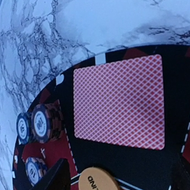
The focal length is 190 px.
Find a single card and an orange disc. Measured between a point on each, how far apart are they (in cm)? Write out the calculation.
Single card: pixel (118, 101), depth: about 14.1 cm
Orange disc: pixel (99, 189), depth: about 13.8 cm
Offset in the image plane: about 7.8 cm
Depth offset = 14.1 - 13.8 = 0.3 cm
Distance = sqrt(offset in the image plane^2 + depth offset^2) = sqrt(7.8^2 + 0.3^2) = 7.8 cm
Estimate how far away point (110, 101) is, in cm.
14.5
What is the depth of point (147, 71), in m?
0.13
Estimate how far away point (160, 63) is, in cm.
12.4
